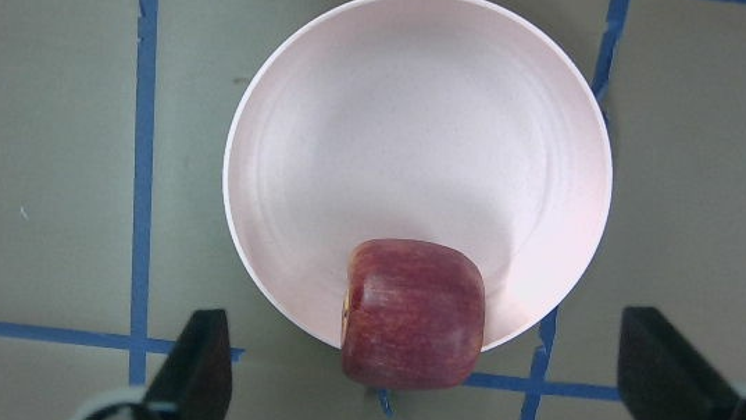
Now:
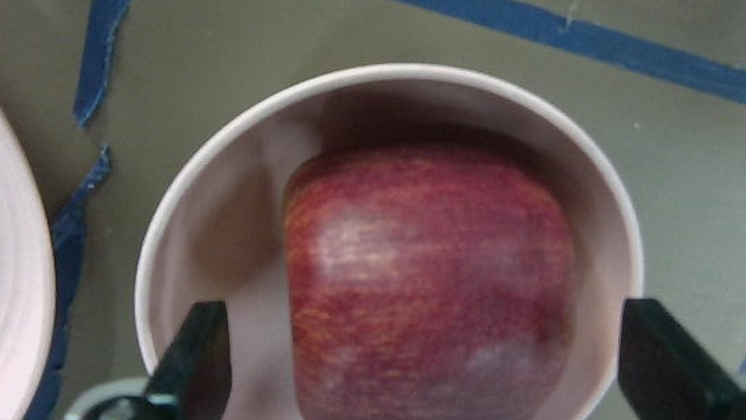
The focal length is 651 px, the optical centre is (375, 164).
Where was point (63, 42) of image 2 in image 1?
[587, 58]
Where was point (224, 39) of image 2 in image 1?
[672, 43]
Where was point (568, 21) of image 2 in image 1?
out of view
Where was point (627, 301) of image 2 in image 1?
on the gripper
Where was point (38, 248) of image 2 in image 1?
[605, 163]
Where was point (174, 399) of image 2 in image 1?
on the gripper
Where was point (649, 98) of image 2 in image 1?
out of view
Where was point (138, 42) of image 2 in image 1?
[626, 52]
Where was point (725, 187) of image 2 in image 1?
out of view
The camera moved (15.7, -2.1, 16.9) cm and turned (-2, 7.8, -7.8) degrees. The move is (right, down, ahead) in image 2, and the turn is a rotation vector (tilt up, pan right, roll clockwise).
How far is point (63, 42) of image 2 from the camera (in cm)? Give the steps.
In image 1: (587, 58)
Lens distortion: small
With the camera's turn undone = (587, 58) rotated by (2, -7.8, 7.8) degrees = (507, 62)
Disparity in x = 507 - 63 = 444 px
Pixels from centre = 507 - 375 = 132 px
Depth = (focal length * move right - pixels from centre * move ahead) / disparity = (651 * 15.7 - 132 * 16.9) / 444 = (10220.7 - 2230.8) / 444 = 7989.9 / 444 = 18.0 cm
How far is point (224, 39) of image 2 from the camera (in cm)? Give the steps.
In image 1: (672, 43)
Lens distortion: small
With the camera's turn undone = (672, 43) rotated by (2, -7.8, 7.8) degrees = (586, 60)
Disparity in x = 586 - 224 = 362 px
Pixels from centre = 586 - 375 = 211 px
Depth = (focal length * move right - pixels from centre * move ahead) / disparity = (651 * 15.7 - 211 * 16.9) / 362 = (10220.7 - 3565.9) / 362 = 6654.8 / 362 = 18.4 cm
